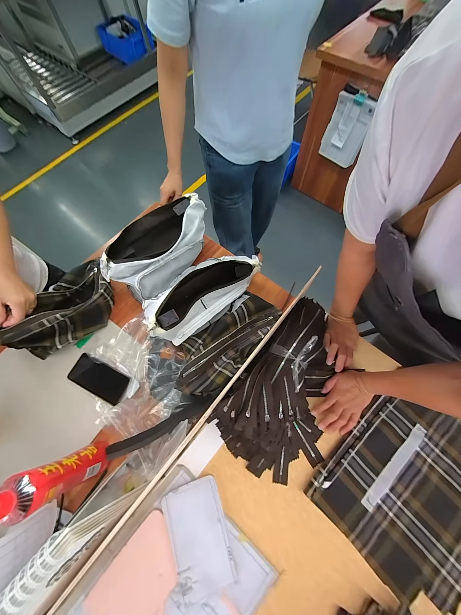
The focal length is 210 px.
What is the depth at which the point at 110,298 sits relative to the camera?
1.932ft

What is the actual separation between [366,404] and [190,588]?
19.39 inches

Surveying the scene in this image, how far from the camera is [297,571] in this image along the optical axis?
16.08 inches

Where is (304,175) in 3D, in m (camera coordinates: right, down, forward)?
(0.491, -0.868, 1.388)

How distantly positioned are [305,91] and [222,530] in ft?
8.496

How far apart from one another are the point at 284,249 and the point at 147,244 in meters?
1.325

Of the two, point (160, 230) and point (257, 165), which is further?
point (257, 165)

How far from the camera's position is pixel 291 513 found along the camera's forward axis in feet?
1.439

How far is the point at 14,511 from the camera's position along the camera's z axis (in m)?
0.287

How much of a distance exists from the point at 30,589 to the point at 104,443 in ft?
0.843

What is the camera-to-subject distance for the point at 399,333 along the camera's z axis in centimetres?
56.6

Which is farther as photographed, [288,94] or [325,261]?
[325,261]

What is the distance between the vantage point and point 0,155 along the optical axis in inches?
71.18

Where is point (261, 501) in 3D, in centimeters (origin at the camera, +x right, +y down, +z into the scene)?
(6.5, 41.2, 44.7)

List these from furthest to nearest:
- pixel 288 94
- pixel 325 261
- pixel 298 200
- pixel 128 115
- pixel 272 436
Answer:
pixel 128 115, pixel 325 261, pixel 298 200, pixel 288 94, pixel 272 436

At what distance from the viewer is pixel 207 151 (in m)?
0.658

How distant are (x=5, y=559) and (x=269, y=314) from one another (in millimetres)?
600

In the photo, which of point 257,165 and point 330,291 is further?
point 330,291

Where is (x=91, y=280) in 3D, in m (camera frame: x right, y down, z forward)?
(-0.377, -0.072, 0.571)

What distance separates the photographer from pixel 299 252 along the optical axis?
5.562 feet

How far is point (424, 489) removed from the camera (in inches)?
17.13

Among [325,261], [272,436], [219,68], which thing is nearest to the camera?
[272,436]

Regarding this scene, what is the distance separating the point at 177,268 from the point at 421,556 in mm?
786
